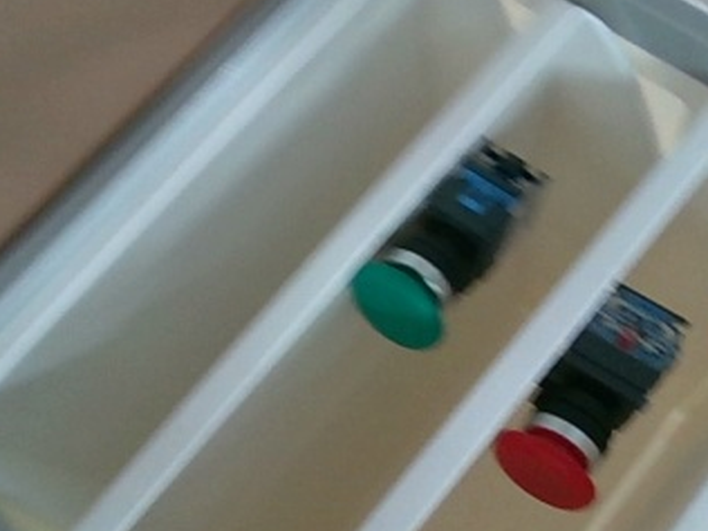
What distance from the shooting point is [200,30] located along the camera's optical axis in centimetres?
30.0

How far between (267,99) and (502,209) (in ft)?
0.298

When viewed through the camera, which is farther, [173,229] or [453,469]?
[173,229]

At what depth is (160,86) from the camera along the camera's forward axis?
30.1cm

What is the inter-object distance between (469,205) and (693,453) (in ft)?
0.361

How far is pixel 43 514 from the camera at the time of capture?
279 millimetres

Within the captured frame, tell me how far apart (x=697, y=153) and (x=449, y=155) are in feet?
0.256

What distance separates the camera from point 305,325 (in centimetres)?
26.8

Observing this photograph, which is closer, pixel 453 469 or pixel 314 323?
pixel 453 469

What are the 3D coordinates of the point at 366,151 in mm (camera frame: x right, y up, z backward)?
(5, 46, -353)

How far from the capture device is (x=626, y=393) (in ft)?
0.938

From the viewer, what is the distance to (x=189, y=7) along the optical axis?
28.8 centimetres

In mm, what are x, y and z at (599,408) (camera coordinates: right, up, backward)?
(82, -48, -288)

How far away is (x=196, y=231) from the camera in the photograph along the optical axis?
1.033 ft

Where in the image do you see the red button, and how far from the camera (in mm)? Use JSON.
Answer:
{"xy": [588, 411], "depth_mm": 285}

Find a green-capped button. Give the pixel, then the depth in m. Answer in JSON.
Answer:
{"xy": [442, 252], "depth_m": 0.300}

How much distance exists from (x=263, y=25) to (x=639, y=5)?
12.7 cm

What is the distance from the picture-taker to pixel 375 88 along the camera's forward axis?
1.120 feet

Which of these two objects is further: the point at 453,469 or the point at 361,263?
the point at 361,263
